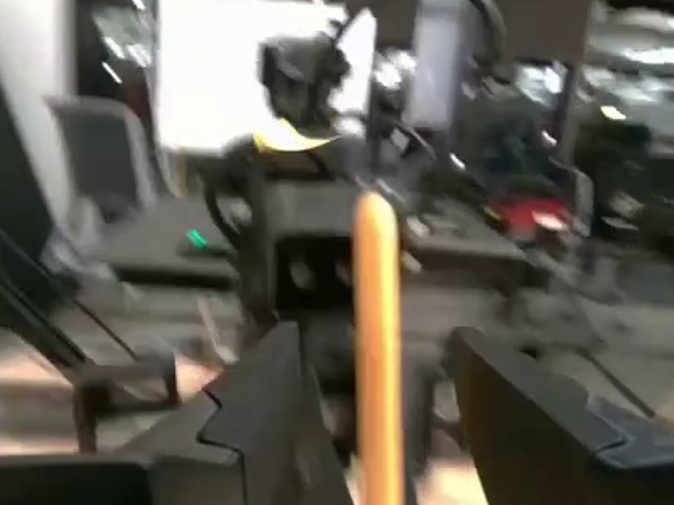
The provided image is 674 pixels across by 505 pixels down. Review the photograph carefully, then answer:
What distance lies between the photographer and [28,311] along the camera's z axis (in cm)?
48.1

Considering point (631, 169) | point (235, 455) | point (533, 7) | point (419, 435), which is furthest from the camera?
point (533, 7)

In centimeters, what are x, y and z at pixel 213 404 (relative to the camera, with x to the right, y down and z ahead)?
(-1.6, 2.0, 6.9)

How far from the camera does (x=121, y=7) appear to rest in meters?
3.046

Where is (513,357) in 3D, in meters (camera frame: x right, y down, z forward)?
(0.030, 0.018, 0.088)

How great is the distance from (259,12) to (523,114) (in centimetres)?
176.2

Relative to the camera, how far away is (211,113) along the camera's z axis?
2781mm

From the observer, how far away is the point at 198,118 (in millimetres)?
2784

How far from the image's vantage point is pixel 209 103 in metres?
2.764

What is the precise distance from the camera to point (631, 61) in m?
3.320

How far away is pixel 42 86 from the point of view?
2.900 metres

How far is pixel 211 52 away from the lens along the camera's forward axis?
2.687m

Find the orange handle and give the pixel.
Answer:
(377, 290)

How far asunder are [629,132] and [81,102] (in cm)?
326.4

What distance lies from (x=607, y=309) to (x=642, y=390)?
2.526 feet

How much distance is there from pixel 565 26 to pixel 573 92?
41.5 centimetres

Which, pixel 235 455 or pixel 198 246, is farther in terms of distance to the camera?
pixel 198 246

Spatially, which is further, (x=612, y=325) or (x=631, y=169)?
(x=612, y=325)
